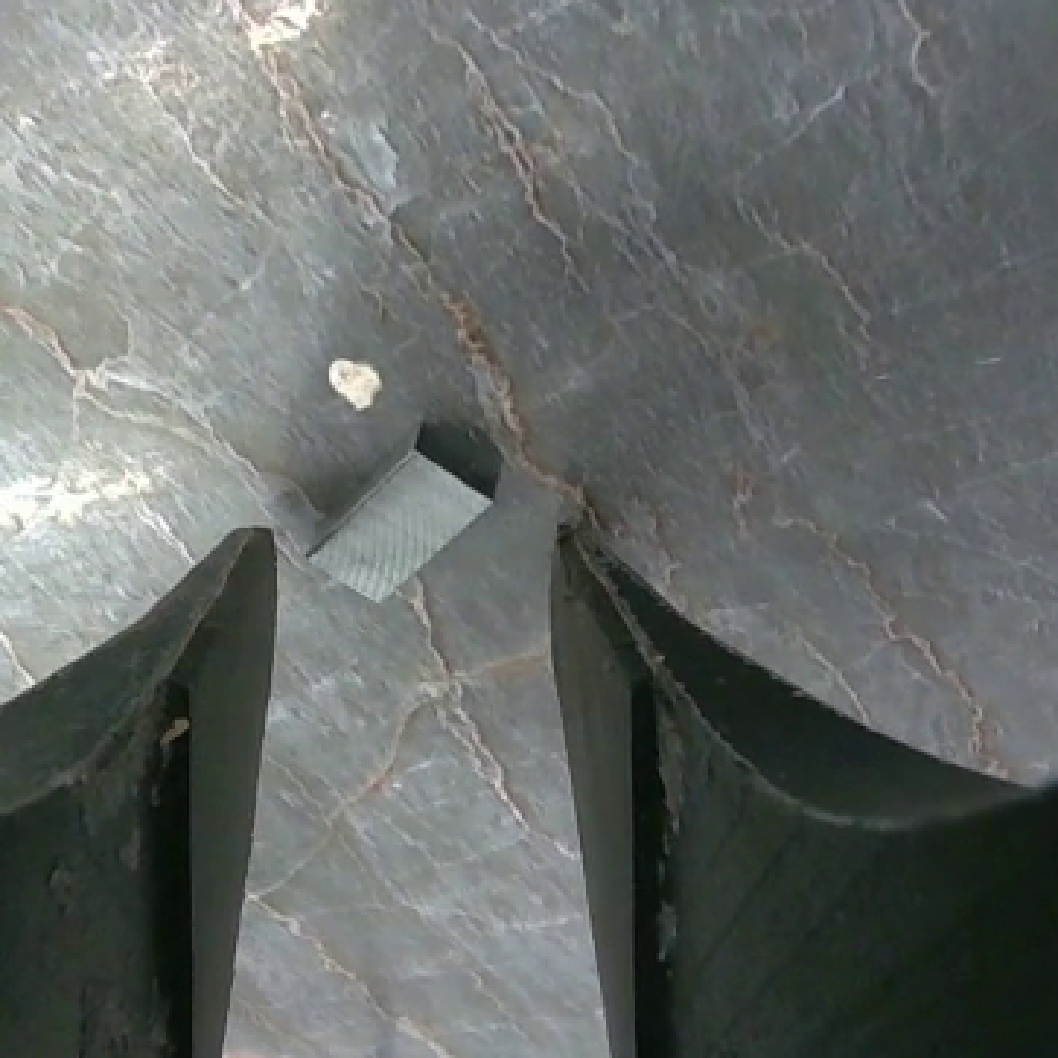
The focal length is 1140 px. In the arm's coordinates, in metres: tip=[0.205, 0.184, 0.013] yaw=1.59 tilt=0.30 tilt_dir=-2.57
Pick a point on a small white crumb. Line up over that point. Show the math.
Small white crumb: at (357, 383)
Going straight down, the gripper lands at: (409, 555)
Offset right in the picture ≈ -0.007 m
Offset up in the picture ≈ 0.023 m
Picture right, in the arm's axes = (cos(yaw), sin(yaw)) = (cos(1.59), sin(1.59)) = (-0.019, 1.000)
Picture up, in the arm's axes = (-sin(yaw), cos(yaw)) = (-1.000, -0.019)
Move = offset right · picture right + offset up · picture up = -0.007 · (-0.019, 1.000) + 0.023 · (-1.000, -0.019) = (-0.023, -0.007) m
Target = tip + move = (0.205, 0.184) + (-0.023, -0.007) = (0.182, 0.177) m
Length of the move = √((-0.023)² + (-0.007)²) = 0.024 m
Lined up already (within 0.02 m)? 0.024 ≥ 0.02, so no
